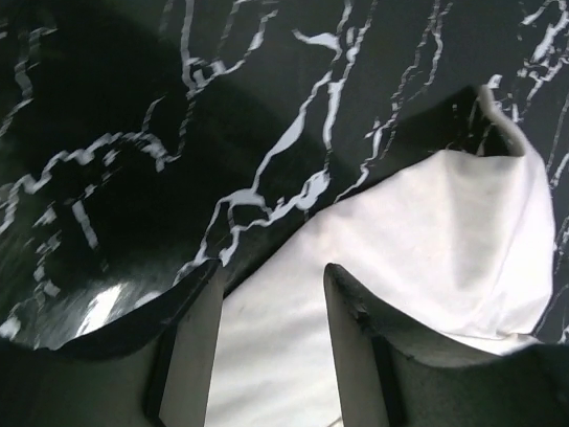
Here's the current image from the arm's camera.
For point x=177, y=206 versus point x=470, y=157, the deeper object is point x=470, y=157.
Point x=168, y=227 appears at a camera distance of six inches.
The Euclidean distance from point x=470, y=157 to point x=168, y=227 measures six inches.
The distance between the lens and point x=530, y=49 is ten inches.
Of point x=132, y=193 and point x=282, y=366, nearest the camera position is point x=132, y=193.
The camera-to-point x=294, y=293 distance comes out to eight inches.
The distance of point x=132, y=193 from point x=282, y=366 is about five inches.
